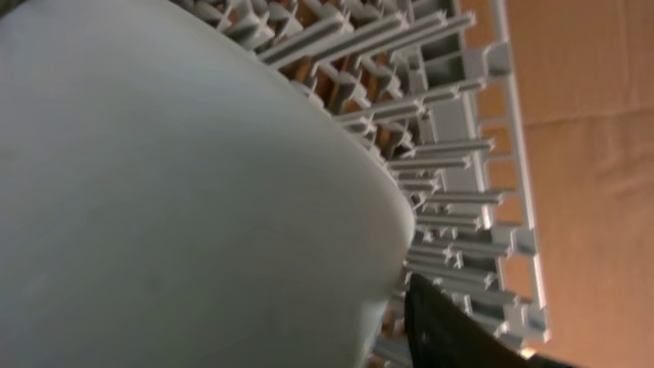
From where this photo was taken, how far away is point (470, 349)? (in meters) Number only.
0.058

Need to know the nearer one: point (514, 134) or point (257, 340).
point (257, 340)

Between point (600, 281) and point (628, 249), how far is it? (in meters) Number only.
0.064

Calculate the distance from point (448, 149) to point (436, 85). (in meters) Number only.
0.080

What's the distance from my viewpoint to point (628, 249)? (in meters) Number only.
0.423

